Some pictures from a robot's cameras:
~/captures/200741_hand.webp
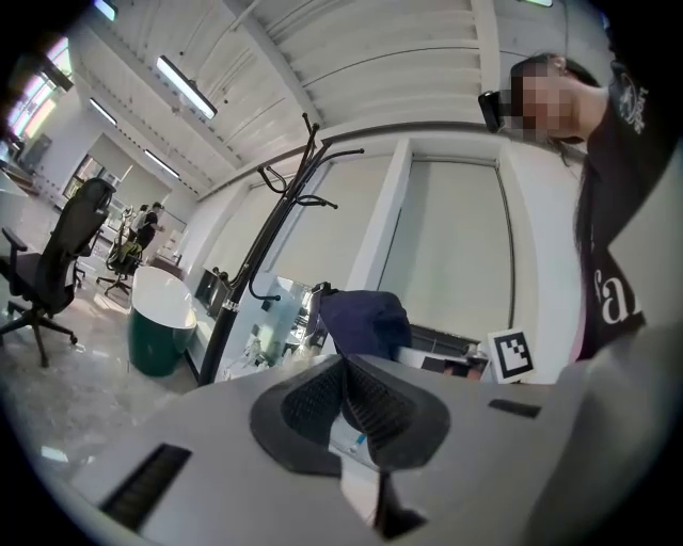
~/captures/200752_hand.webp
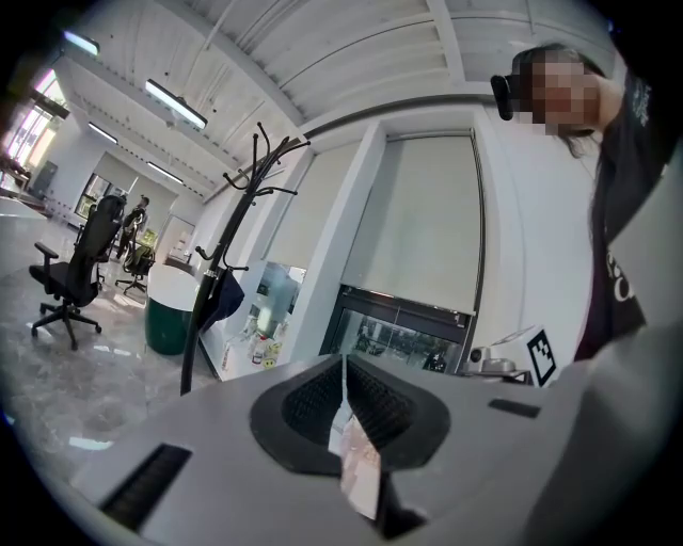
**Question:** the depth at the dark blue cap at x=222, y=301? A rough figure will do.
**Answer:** Approximately 0.57 metres

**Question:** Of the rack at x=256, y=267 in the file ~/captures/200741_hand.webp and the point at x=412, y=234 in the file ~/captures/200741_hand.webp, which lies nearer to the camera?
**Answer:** The rack at x=256, y=267 in the file ~/captures/200741_hand.webp

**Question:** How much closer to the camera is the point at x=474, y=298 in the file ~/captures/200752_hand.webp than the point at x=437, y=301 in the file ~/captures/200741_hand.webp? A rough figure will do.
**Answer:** 0.15 metres

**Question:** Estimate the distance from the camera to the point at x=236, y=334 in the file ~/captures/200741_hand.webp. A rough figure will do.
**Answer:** Approximately 1.10 metres

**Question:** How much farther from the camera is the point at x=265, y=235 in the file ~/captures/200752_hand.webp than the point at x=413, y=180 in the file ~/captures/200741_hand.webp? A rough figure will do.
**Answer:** 0.27 metres

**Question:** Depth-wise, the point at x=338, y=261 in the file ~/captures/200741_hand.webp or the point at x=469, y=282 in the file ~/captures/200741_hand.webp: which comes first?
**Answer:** The point at x=469, y=282 in the file ~/captures/200741_hand.webp

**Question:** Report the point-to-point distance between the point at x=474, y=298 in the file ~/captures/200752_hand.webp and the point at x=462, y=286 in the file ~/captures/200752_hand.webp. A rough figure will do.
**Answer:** Approximately 0.08 metres

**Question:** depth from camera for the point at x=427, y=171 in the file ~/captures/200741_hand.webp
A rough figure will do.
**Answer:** Approximately 1.15 metres

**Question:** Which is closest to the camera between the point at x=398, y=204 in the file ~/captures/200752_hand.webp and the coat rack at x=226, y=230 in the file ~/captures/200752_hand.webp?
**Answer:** The coat rack at x=226, y=230 in the file ~/captures/200752_hand.webp

